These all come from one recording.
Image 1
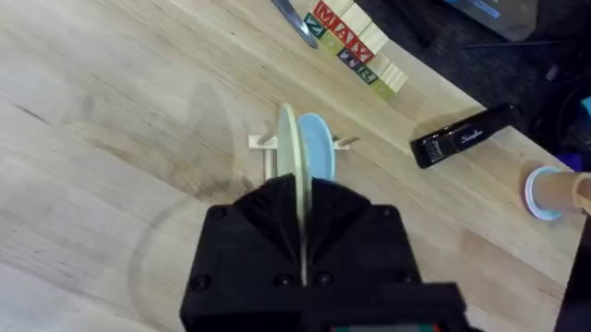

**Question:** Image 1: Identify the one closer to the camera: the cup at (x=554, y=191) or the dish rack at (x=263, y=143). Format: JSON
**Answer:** {"value": "dish rack"}

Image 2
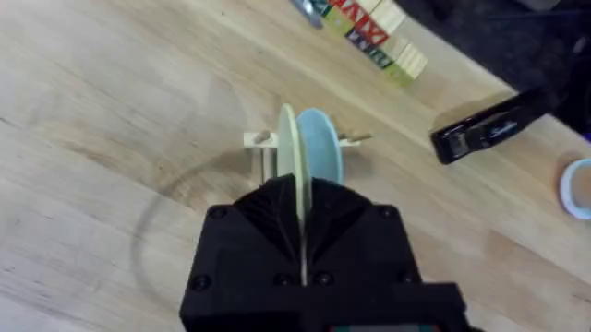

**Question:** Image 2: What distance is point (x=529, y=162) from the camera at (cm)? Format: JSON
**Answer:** {"value_cm": 44.6}

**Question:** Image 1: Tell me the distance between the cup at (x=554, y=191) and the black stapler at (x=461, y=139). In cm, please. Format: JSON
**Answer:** {"value_cm": 18.3}

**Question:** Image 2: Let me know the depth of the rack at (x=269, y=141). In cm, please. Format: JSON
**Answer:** {"value_cm": 33.9}

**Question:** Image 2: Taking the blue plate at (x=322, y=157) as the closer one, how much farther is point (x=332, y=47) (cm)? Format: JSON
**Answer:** {"value_cm": 11.0}

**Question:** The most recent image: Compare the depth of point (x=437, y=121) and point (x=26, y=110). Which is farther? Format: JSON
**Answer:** {"value": "point (x=437, y=121)"}

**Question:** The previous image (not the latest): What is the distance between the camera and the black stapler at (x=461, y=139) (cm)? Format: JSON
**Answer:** {"value_cm": 41.3}

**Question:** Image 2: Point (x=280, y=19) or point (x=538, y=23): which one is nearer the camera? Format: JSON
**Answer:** {"value": "point (x=280, y=19)"}

